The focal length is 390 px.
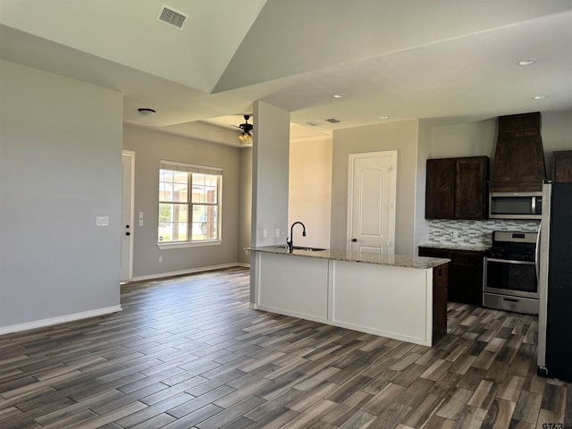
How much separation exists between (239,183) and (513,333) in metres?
6.39

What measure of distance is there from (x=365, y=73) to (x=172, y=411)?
3.47 m

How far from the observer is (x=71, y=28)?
11.5 feet

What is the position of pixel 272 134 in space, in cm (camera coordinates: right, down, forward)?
(-19, -109, 538)

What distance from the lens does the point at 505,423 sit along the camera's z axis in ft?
8.23

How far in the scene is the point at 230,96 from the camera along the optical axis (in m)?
4.97

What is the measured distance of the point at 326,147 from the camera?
7926 mm

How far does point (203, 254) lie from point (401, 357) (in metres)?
5.55

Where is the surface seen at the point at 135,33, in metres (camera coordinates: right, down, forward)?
(-1.47, -1.76, 3.84)

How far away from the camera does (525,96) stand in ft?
15.4

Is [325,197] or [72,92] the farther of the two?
[325,197]

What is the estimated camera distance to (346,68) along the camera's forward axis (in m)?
3.91

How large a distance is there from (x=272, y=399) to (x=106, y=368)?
1.45m

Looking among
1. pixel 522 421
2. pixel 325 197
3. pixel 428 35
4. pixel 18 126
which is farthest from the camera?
pixel 325 197

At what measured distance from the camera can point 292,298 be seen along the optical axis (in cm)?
494

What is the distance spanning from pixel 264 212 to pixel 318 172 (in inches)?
119

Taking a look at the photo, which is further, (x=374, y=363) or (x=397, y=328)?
(x=397, y=328)

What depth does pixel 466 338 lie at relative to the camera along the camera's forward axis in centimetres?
424

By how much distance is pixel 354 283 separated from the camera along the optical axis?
4.43 meters

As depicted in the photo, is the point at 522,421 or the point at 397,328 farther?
the point at 397,328

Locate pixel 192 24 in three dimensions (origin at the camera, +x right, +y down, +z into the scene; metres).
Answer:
(-0.96, -1.95, 4.05)

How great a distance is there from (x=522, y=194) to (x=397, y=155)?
181cm

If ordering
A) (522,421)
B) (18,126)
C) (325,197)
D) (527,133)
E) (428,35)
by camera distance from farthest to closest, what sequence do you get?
(325,197) → (527,133) → (18,126) → (428,35) → (522,421)
